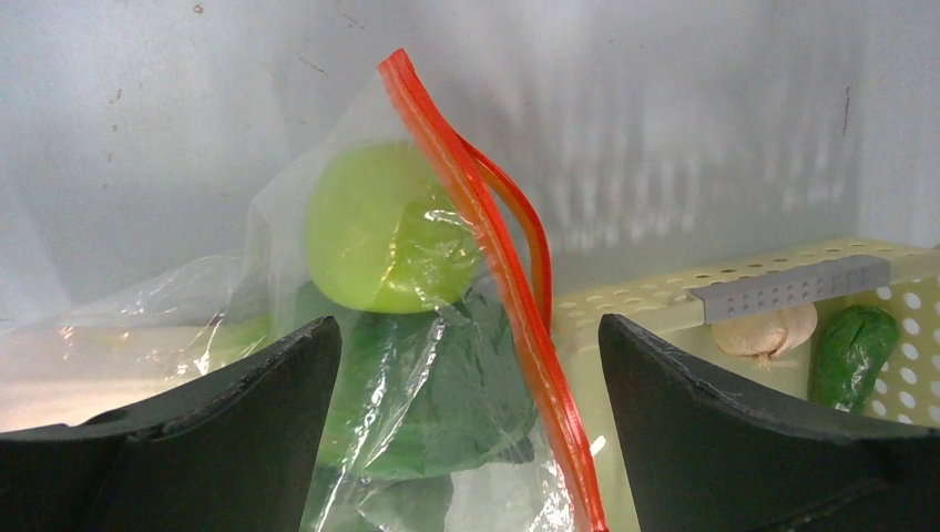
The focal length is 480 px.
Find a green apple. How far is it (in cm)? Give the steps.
Position in the image: (392, 252)
Edge pixels: (332, 159), (424, 309)
Span in the image = sqrt((424 - 332)^2 + (309 - 159)^2) = 176 px
True span: about 7.0 cm
Depth = focal length * true span / span in the image = 480 * 7.0 / 176 = 19.1 cm
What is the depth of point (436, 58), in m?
0.236
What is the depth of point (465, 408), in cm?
19.9
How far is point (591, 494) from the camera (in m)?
0.176
